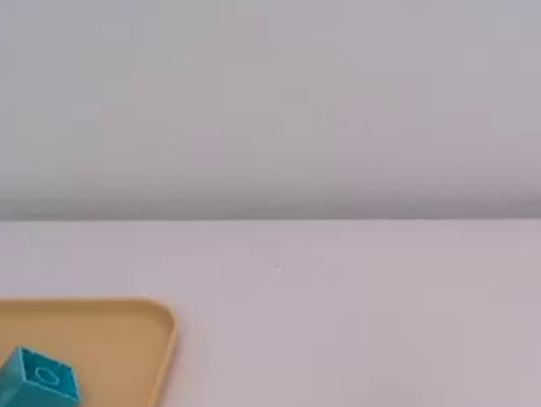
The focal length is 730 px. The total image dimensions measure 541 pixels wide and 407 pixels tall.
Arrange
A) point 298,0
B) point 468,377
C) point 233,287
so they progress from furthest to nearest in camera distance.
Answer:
point 298,0 > point 233,287 > point 468,377

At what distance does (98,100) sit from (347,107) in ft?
0.600

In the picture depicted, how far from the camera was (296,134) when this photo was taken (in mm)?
568

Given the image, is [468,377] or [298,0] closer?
[468,377]

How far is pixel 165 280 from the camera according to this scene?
1.640 ft

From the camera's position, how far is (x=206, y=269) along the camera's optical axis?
509 mm

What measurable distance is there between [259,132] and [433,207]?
14.8 cm

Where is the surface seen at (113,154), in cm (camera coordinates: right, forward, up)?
(-11.7, 59.1, 3.5)

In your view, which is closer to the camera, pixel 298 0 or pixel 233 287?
pixel 233 287

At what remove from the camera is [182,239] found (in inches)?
21.54

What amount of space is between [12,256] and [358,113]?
267mm

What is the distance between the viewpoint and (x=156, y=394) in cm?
38.4

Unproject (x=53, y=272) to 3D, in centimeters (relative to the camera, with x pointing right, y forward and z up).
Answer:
(-14.4, 51.8, -4.8)

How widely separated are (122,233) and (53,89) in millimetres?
115

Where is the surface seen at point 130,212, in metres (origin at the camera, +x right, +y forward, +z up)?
(-0.110, 0.611, -0.009)

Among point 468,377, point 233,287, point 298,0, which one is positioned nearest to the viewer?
point 468,377

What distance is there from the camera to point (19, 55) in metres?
0.567

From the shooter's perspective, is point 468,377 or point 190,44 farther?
point 190,44

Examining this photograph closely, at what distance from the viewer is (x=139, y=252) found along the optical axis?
0.537 m

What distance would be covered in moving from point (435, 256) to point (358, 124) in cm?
12.1

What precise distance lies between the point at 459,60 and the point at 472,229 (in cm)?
12.3

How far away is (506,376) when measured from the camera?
0.384m

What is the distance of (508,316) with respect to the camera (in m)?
0.433
